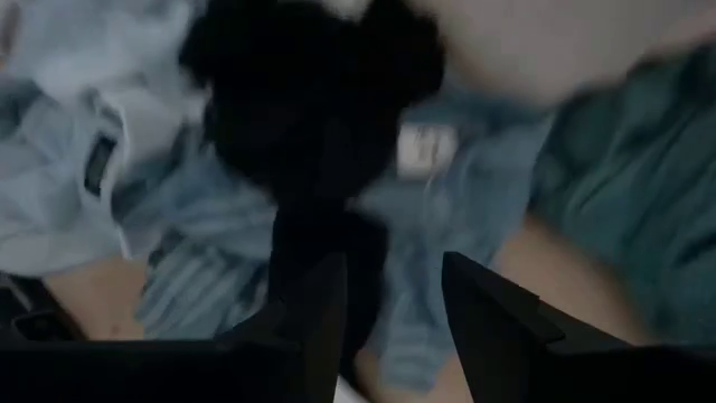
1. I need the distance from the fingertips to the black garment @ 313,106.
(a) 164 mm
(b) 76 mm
(a) 164 mm
